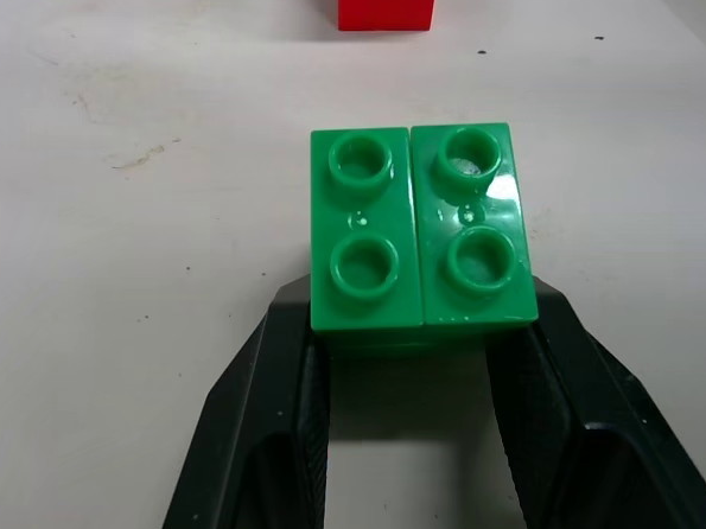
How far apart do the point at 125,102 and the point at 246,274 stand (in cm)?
7.7

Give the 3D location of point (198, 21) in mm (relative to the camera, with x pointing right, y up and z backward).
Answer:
(-54, 85, -162)

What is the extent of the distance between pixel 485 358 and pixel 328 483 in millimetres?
36

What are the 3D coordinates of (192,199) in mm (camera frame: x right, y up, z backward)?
(-42, 17, -124)

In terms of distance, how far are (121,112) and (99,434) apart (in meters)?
0.096

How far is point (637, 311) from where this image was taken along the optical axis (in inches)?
3.98

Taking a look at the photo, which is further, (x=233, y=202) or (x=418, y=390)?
(x=233, y=202)

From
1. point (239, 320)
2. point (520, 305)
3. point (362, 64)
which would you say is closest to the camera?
point (520, 305)

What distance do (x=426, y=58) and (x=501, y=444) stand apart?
4.76 inches

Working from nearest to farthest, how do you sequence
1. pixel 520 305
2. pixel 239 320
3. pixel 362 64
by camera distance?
pixel 520 305 < pixel 239 320 < pixel 362 64

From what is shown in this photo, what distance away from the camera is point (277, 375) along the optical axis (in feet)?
0.212

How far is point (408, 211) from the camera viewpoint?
0.076 metres

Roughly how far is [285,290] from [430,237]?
0.031 m

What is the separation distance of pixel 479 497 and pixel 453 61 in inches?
5.08

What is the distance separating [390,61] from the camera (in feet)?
0.495

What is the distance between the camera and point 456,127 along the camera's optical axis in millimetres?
79

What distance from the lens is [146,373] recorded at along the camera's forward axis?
0.323 ft

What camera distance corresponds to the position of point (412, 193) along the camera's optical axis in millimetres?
78

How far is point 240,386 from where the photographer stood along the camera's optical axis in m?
0.066

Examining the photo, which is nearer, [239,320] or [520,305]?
[520,305]

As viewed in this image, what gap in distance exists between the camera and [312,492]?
66mm

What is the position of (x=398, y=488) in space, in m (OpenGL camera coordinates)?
(0.008, -0.040, -0.082)

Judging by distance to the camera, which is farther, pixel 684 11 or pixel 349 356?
pixel 684 11
